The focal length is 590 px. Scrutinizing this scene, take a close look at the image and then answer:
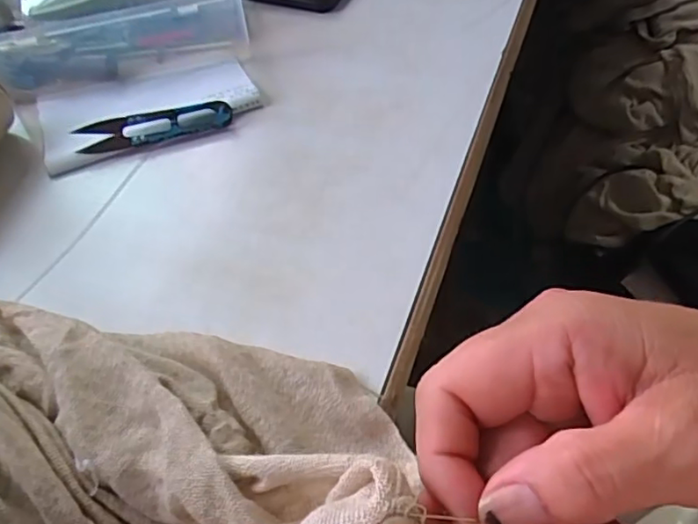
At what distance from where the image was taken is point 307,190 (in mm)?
363

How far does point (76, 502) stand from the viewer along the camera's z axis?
0.22 meters

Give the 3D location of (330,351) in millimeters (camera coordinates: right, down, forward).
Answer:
(-9, 44, 296)

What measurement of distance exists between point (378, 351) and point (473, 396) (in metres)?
0.13

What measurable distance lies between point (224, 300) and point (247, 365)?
0.05 meters

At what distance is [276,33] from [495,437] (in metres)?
0.39

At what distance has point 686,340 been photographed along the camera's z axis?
0.514 ft

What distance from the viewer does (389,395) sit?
27.9 cm

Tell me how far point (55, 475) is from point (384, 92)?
0.31 m

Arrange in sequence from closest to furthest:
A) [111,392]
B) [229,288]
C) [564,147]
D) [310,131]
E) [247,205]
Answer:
[111,392]
[229,288]
[247,205]
[310,131]
[564,147]

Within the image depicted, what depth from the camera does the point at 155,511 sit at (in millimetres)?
223

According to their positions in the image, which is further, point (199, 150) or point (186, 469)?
point (199, 150)

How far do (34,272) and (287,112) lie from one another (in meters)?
0.19

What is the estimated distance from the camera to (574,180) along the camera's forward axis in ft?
2.42

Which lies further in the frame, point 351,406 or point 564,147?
point 564,147

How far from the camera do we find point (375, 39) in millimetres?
461

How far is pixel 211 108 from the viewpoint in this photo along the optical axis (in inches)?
15.95

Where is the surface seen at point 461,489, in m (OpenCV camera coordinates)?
(0.030, 0.060, 0.156)

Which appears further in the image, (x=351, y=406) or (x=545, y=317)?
(x=351, y=406)

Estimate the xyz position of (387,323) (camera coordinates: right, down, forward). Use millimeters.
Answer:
(19, 31, 301)

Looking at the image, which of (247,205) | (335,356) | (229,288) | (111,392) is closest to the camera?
(111,392)

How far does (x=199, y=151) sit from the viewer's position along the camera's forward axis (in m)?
0.39

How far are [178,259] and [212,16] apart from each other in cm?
22.3
